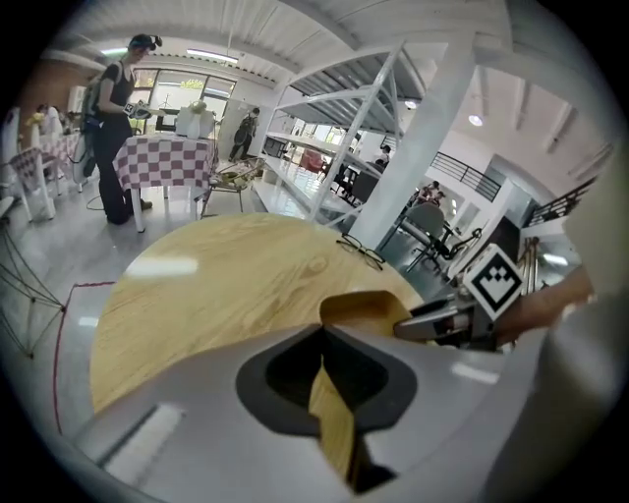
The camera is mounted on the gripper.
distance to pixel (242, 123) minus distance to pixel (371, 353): 321 cm
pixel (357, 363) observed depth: 7 cm
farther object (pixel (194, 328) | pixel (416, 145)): pixel (416, 145)
